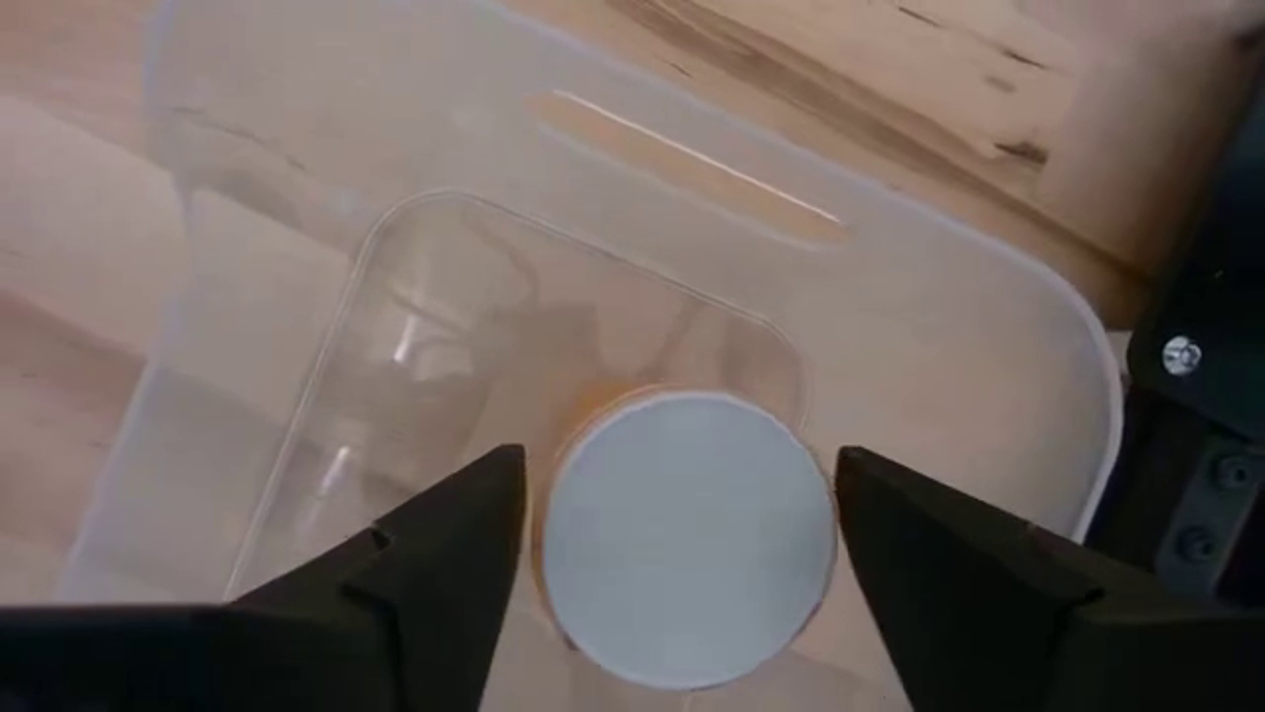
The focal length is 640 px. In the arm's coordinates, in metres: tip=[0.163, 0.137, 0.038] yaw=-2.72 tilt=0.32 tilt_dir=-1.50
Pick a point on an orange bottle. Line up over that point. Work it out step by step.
Orange bottle: pixel (688, 538)
Going straight down, the gripper lands at: (686, 469)
Gap right in the picture ≈ -0.004 m
Gap up in the picture ≈ -0.006 m
Picture right, in the arm's axes = (cos(yaw), sin(yaw)) = (cos(-2.72), sin(-2.72)) = (-0.912, -0.409)
Picture up, in the arm's axes = (-sin(yaw), cos(yaw)) = (0.409, -0.912)
Move = gap right * picture right + gap up * picture up = -0.004 * (-0.912, -0.409) + (-0.006) * (0.409, -0.912) = (0.001, 0.007) m
Goal = tip + move = (0.163, 0.137) + (0.001, 0.007) = (0.164, 0.144) m
Length of the move = sqrt(0.001^2 + 0.007^2) = 0.007 m
Lined up already (within 0.02 m)? 0.007 < 0.02, so yes
